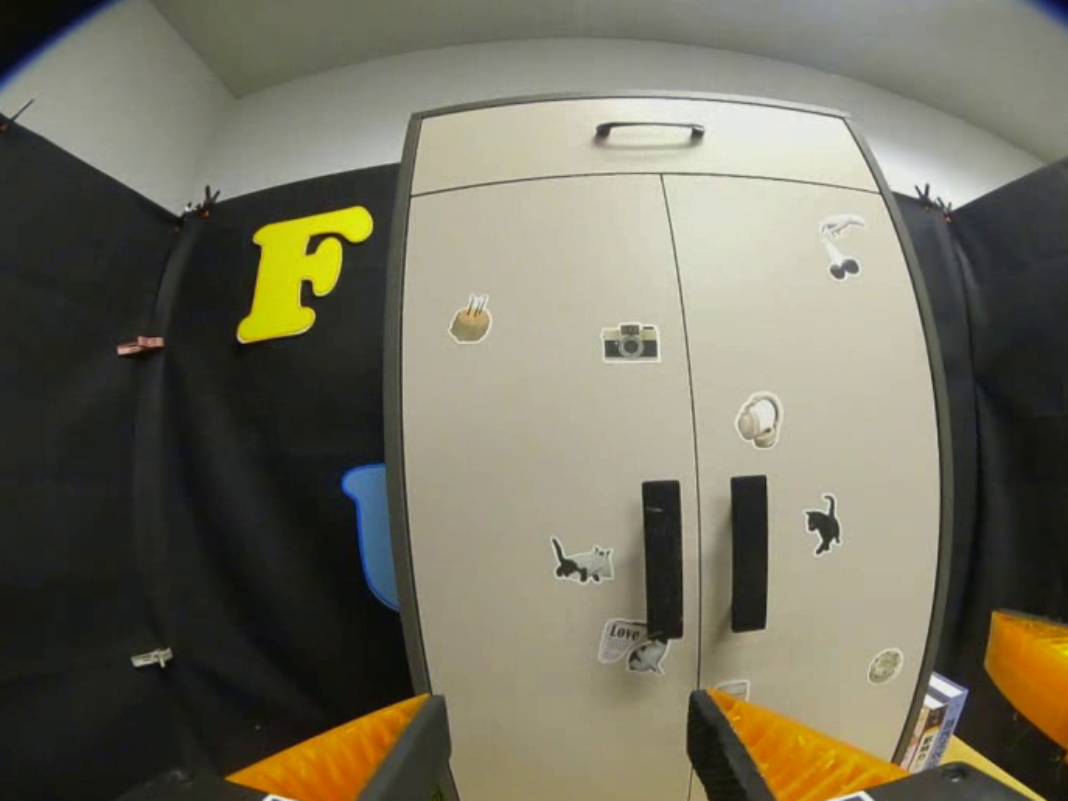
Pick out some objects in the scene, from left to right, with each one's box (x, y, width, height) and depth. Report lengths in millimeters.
yellow letter F: [236, 207, 137, 137]; 823 mm
blue letter: [342, 463, 58, 148]; 817 mm
small box: [902, 673, 65, 98]; 418 mm

